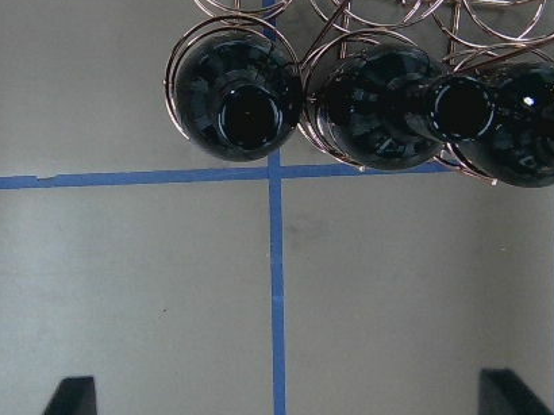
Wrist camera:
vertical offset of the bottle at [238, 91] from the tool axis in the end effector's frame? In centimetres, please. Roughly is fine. The gripper should go 8cm up.
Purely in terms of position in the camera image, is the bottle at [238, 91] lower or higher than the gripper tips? The bottle at [238, 91] is higher in the camera image.
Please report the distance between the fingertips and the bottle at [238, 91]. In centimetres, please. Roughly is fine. Around 12cm, I'd say.
